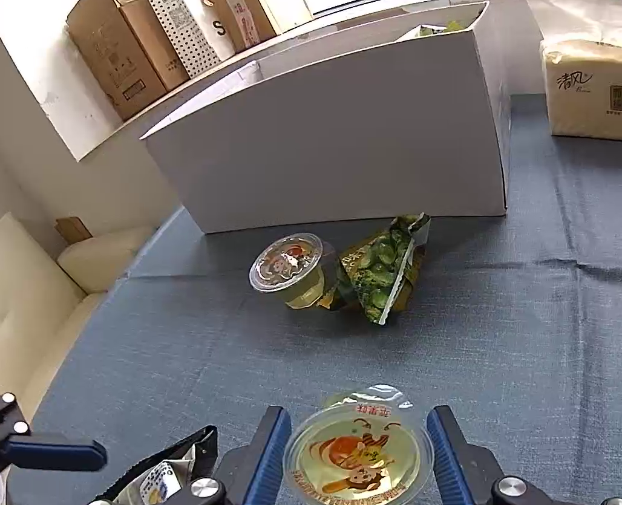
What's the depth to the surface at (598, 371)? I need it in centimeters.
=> ~11.8 cm
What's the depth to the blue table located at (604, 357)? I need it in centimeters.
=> ~12.1 cm
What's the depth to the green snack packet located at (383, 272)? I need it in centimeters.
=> ~18.1 cm
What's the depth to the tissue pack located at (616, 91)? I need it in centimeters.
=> ~20.2 cm
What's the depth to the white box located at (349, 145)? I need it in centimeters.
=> ~23.2 cm
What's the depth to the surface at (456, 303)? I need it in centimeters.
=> ~18.1 cm
